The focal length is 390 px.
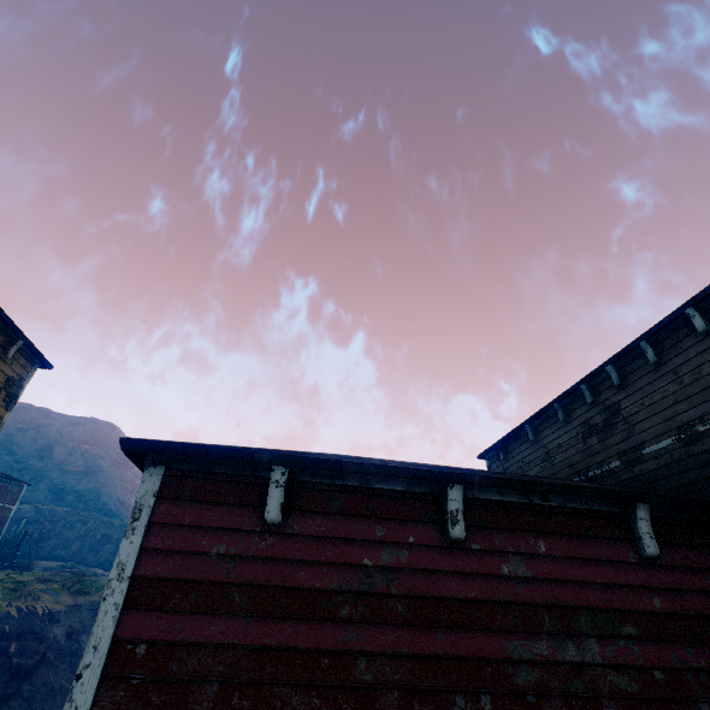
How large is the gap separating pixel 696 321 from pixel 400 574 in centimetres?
753

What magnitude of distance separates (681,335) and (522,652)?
23.6 feet

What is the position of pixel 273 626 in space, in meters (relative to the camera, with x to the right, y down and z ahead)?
(-0.68, 2.25, 3.14)

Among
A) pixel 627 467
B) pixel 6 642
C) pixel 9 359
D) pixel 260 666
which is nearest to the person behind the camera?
pixel 260 666

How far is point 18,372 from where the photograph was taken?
30.9 ft

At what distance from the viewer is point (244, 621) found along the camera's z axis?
3.13 metres

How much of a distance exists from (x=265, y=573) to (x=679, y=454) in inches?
315

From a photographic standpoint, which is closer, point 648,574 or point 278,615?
point 278,615

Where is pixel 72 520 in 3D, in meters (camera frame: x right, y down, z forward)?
(-36.50, 21.45, 48.57)

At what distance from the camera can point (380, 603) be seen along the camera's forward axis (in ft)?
11.1

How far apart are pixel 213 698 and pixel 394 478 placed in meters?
2.28

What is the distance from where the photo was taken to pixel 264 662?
300 centimetres

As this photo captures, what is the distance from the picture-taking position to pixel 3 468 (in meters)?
56.4

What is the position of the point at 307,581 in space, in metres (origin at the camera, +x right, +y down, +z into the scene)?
(-0.42, 2.01, 3.36)

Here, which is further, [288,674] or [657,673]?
[657,673]

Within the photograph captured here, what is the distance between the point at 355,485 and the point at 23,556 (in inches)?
2317

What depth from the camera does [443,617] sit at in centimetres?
341

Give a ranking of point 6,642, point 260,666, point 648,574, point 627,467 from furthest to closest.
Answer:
1. point 6,642
2. point 627,467
3. point 648,574
4. point 260,666

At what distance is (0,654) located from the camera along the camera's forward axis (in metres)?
18.1

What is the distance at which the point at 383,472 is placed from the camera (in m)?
3.79

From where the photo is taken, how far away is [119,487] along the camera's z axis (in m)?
66.8

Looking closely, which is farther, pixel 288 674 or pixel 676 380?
pixel 676 380

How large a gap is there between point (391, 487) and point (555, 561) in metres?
1.78
